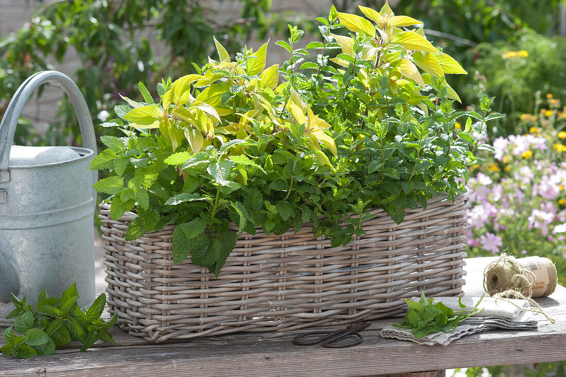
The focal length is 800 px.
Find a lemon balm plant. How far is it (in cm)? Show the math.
Position in the image: (216, 157)
Endpoints: (98, 189), (329, 124)
Size in the image = √((329 − 98)² + (189 − 124)²) = 240 px
Physical size ≈ 33.2 cm
Distance = focal length × physical size ÷ size in the image = 800 × 33.2 ÷ 240 = 110.7 cm
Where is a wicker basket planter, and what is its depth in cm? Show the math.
Position in the image: (283, 275)
Endpoints: (108, 294), (464, 255)
Size in the image = √((464 − 108)² + (294 − 255)²) = 358 px
Physical size ≈ 53.5 cm
Distance = focal length × physical size ÷ size in the image = 800 × 53.5 ÷ 358 = 119.6 cm
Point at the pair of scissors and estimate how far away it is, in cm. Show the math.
Position in the image: (333, 337)
Endpoints: (293, 342), (368, 326)
Size in the image = √((368 − 293)² + (342 − 326)²) = 77 px
Physical size ≈ 11.3 cm
Distance = focal length × physical size ÷ size in the image = 800 × 11.3 ÷ 77 = 117.4 cm
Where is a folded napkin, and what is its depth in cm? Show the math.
Position in the image: (474, 323)
Endpoints: (381, 334), (530, 311)
Size in the image = √((530 − 381)² + (334 − 311)²) = 151 px
Physical size ≈ 23.2 cm
Distance = focal length × physical size ÷ size in the image = 800 × 23.2 ÷ 151 = 122.9 cm
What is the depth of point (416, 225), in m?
1.24
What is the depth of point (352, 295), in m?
1.22
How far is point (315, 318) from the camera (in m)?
1.21
